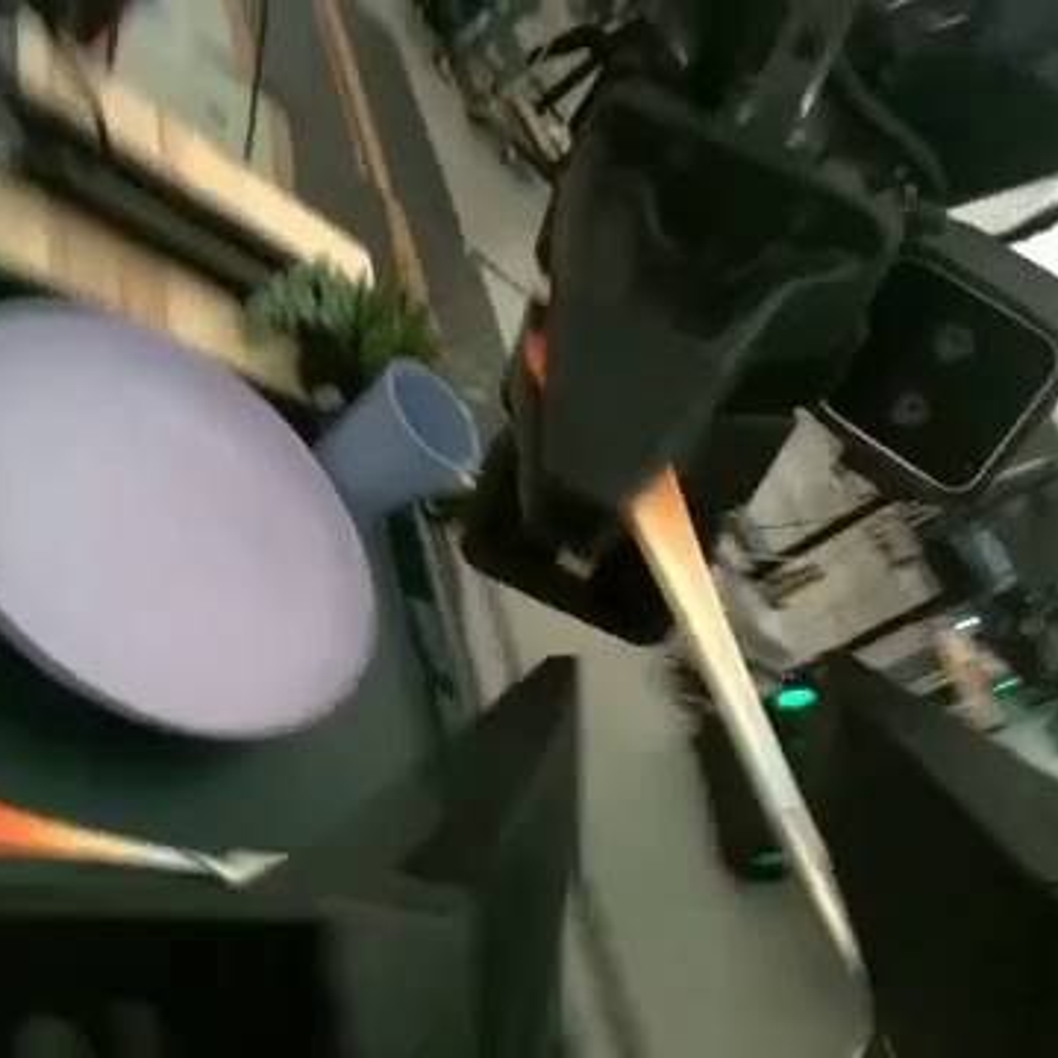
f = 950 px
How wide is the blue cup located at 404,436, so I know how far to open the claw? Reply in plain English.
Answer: roughly 110 millimeters
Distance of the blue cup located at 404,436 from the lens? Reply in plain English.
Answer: It's 636 millimeters away.
